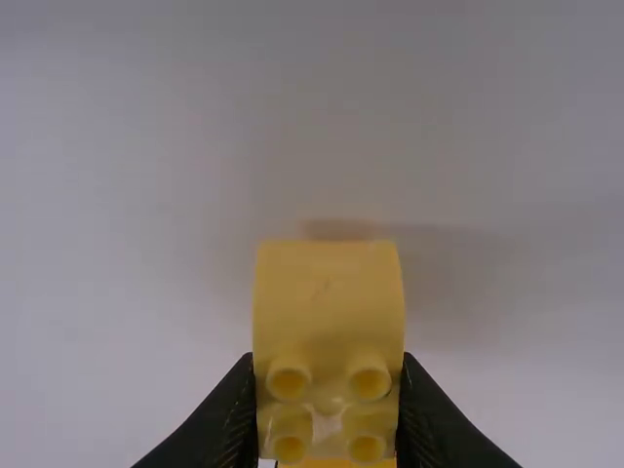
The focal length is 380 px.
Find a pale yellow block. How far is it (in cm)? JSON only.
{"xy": [328, 297], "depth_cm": 8.1}
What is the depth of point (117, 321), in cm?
12.5
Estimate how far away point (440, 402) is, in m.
0.067
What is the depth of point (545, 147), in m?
0.084
